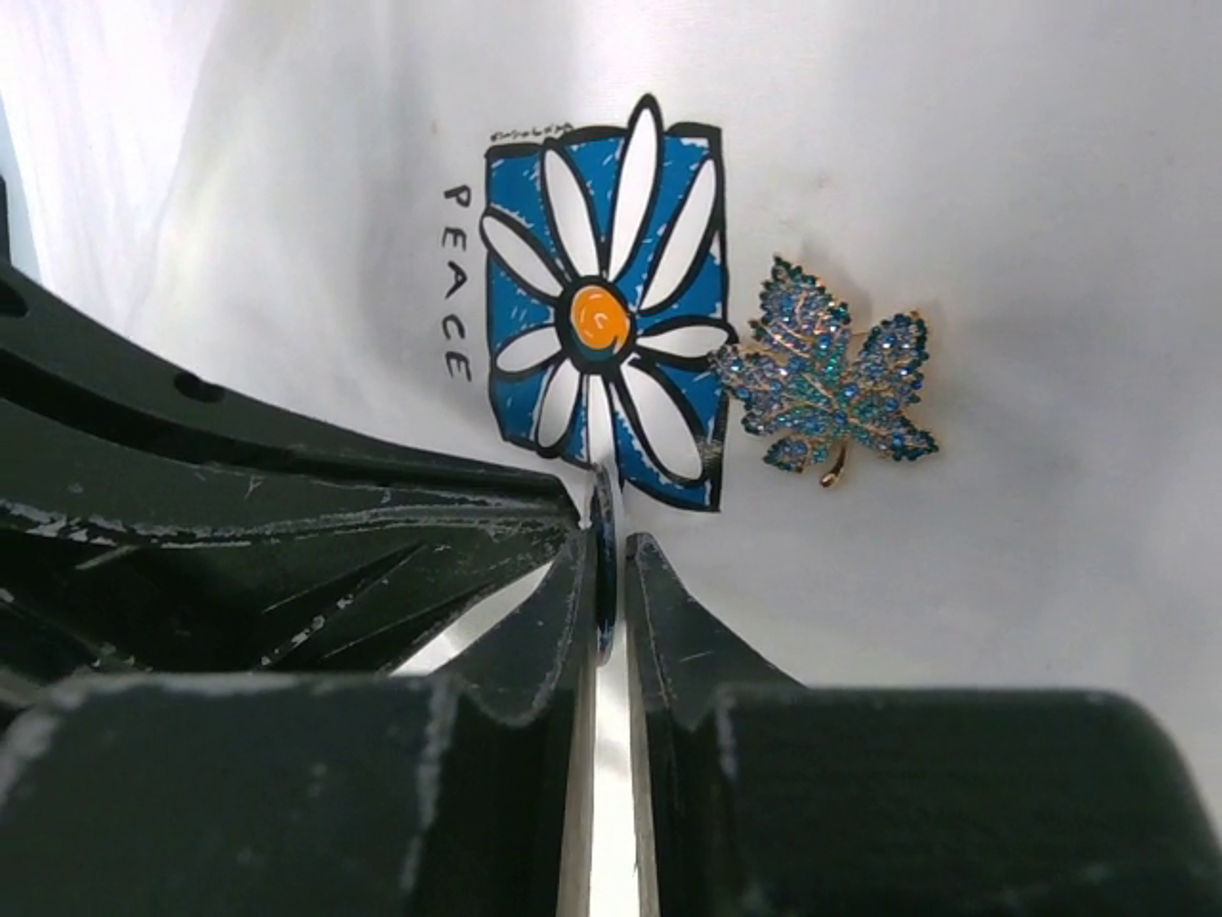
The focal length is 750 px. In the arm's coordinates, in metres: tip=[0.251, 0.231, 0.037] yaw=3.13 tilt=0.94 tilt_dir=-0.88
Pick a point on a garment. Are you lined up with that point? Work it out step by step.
Garment: at (990, 167)
Where the gripper would land if it went straight down: (668, 527)
Gap right in the picture: about 0.059 m
Gap up in the picture: about 0.068 m
Picture right, in the arm's axes = (cos(yaw), sin(yaw)) = (cos(3.13), sin(3.13)) = (-1.000, 0.012)
Picture up, in the arm's axes = (-sin(yaw), cos(yaw)) = (-0.012, -1.000)
Move = gap right * picture right + gap up * picture up = 0.059 * (-1.000, 0.012) + 0.068 * (-0.012, -1.000) = (-0.060, -0.067) m
Goal = tip + move = (0.251, 0.231) + (-0.060, -0.067) = (0.191, 0.164) m
Distance to move = sqrt((-0.060)^2 + (-0.067)^2) = 0.090 m
Lined up (within 0.02 m)? 0.090 >= 0.02, so no
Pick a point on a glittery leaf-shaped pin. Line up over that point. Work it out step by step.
Glittery leaf-shaped pin: at (816, 392)
Where the gripper would land if it went straight down: (668, 527)
Gap right in the picture: about 0.034 m
Gap up in the picture: about 0.032 m
Picture right, in the arm's axes = (cos(yaw), sin(yaw)) = (cos(3.13), sin(3.13)) = (-1.000, 0.012)
Picture up, in the arm's axes = (-sin(yaw), cos(yaw)) = (-0.012, -1.000)
Move = gap right * picture right + gap up * picture up = 0.034 * (-1.000, 0.012) + 0.032 * (-0.012, -1.000) = (-0.034, -0.032) m
Goal = tip + move = (0.251, 0.231) + (-0.034, -0.032) = (0.217, 0.199) m
Distance to move = sqrt((-0.034)^2 + (-0.032)^2) = 0.047 m
Lined up before the move (within 0.02 m)? 0.047 >= 0.02, so no
